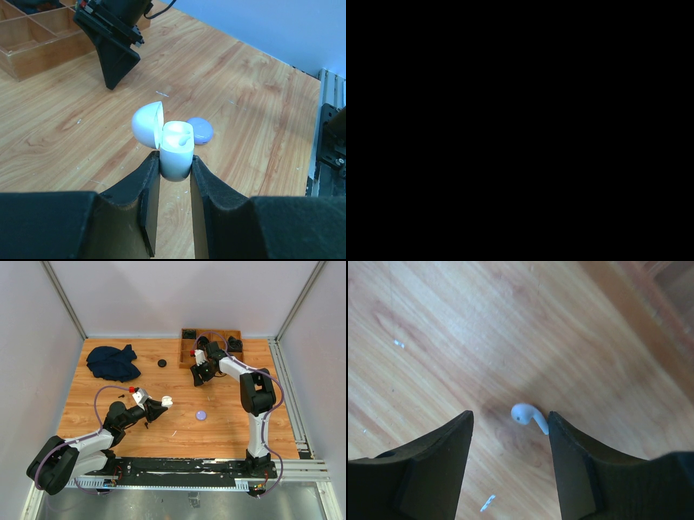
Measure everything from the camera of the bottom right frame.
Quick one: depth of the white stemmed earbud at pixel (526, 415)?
14.9 centimeters
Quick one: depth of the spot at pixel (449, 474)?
9.9 centimeters
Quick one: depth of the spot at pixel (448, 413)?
16.9 centimeters
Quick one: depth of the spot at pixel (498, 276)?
12.9 centimeters
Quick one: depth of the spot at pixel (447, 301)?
14.1 centimeters
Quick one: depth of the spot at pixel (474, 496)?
19.2 centimeters
